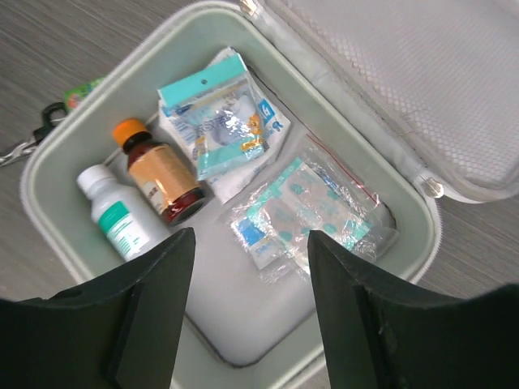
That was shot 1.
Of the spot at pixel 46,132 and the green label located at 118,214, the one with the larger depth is the spot at pixel 46,132.
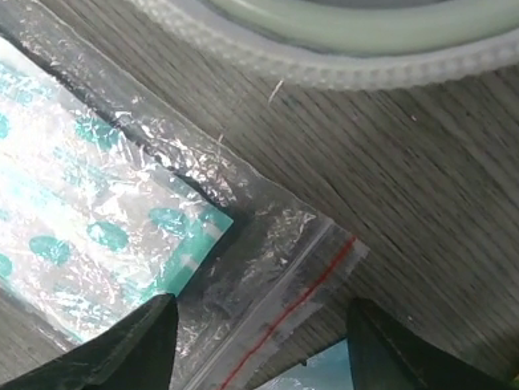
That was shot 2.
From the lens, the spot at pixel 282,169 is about 14.1 cm away.
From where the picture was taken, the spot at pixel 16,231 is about 15.6 cm away.
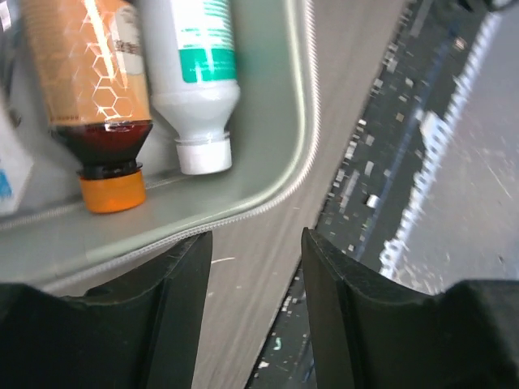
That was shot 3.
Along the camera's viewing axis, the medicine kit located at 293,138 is 14.8 cm out.
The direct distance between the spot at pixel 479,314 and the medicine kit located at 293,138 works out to 12.0 cm.
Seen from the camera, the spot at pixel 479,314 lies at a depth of 3.5 cm.
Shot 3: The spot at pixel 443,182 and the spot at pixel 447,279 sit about 13.6 cm from each other.
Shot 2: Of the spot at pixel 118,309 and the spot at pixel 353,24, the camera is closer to the spot at pixel 353,24.
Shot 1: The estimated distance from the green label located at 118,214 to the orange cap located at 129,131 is 7.4 cm.
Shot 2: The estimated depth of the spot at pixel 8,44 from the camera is 14.4 cm.
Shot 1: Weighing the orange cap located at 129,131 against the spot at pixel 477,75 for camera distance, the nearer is the spot at pixel 477,75.
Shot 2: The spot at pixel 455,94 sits 13.0 cm from the camera.
